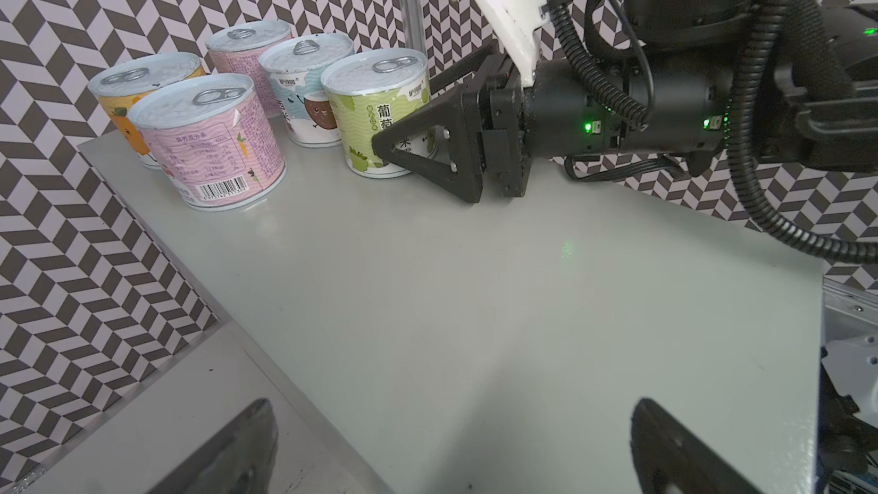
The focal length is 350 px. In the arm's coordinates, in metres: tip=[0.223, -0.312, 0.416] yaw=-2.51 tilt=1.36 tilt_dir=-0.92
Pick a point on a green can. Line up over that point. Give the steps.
Green can: pixel (371, 96)
Spot straight below the gripper: (459, 488)
Error right in the image ≈ -0.043 m
Error up in the image ≈ 0.181 m
Image right, in the arm's axes = (cos(yaw), sin(yaw)) = (cos(-2.51), sin(-2.51)) = (-0.807, -0.590)
Image up, in the arm's axes = (-sin(yaw), cos(yaw)) = (0.590, -0.807)
Move = error right * image right + error up * image up = -0.043 * (-0.807, -0.590) + 0.181 * (0.590, -0.807) = (0.141, -0.121) m
New position = tip + move = (0.223, -0.312) + (0.141, -0.121) = (0.364, -0.433) m
Length of the move = sqrt(0.141^2 + (-0.121)^2) = 0.186 m
Lined up already (within 0.02 m)? 0.186 >= 0.02, so no
